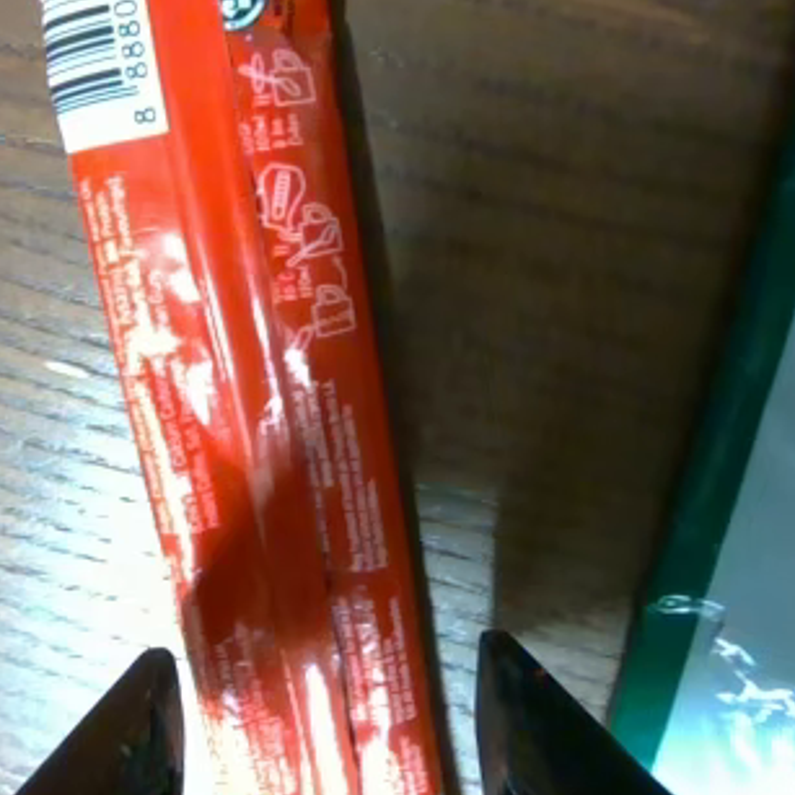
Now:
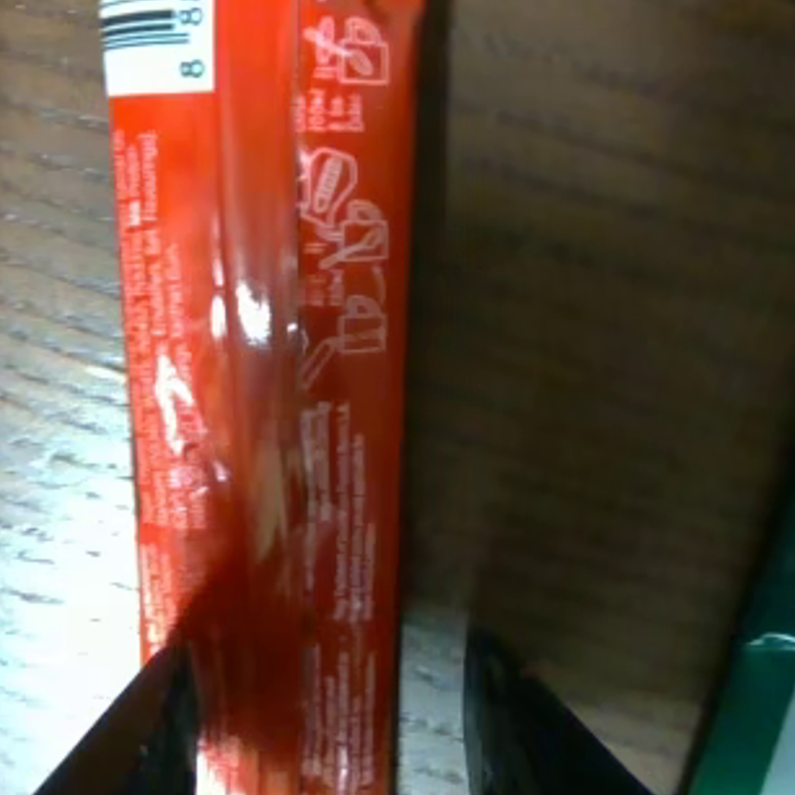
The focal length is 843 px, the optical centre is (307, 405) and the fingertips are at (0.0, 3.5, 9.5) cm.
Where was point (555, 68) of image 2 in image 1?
[448, 78]
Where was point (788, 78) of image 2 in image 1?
[666, 79]
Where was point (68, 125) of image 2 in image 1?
[19, 147]
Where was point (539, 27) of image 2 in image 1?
[430, 39]
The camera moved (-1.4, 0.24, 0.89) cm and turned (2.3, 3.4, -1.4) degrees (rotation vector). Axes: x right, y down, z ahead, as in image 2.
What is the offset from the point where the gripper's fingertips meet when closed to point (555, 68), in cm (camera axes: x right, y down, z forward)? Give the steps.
Match in image 1: (448, 78)
Lens distortion: small
Without the rotation = (448, 78) rotated by (-2.3, -3.4, 1.4) degrees = (403, 122)
Disparity in x = 403 - 555 = -152 px
Pixels from centre = 403 - 307 = 96 px
Depth = (focal length × move right - pixels from centre × move ahead) / disparity = (843 × (-1.4) - 96 × 0.89) / (-152) = (-1180.2 - 85.44) / (-152) = -1265.64 / (-152) = 8.3 cm
Right of the camera = (x - centre x) × depth / focal length = (555 - 307) × 8.3 / 843 = 2.4 cm
Down from the camera = (y - centre y) × depth / focal length = (68 - 405) × 8.3 / 843 = -3.3 cm
From the fingertips = (right, down, depth) - fingertips = (2.4, -3.3, 8.3) - (0.0, 3.5, 9.5) = (2.4, -6.8, -1.2) cm
Is that point where the fingertips would close? no
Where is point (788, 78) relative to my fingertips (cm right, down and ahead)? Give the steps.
Match in image 1: (666, 79)
Lens distortion: small
Without the rotation = (666, 79) rotated by (-2.3, -3.4, 1.4) degrees = (611, 132)
Disparity in x = 611 - 788 = -177 px
Pixels from centre = 611 - 307 = 304 px
Depth = (focal length × move right - pixels from centre × move ahead) / disparity = (843 × (-1.4) - 304 × 0.89) / (-177) = (-1180.2 - 270.56) / (-177) = -1450.76 / (-177) = 8.2 cm
Right of the camera = (x - centre x) × depth / focal length = (788 - 307) × 8.2 / 843 = 4.7 cm
Down from the camera = (y - centre y) × depth / focal length = (78 - 405) × 8.2 / 843 = -3.2 cm
From the fingertips = (right, down, depth) - fingertips = (4.7, -3.2, 8.2) - (0.0, 3.5, 9.5) = (4.7, -6.7, -1.3) cm
Is that point where the fingertips would close? no
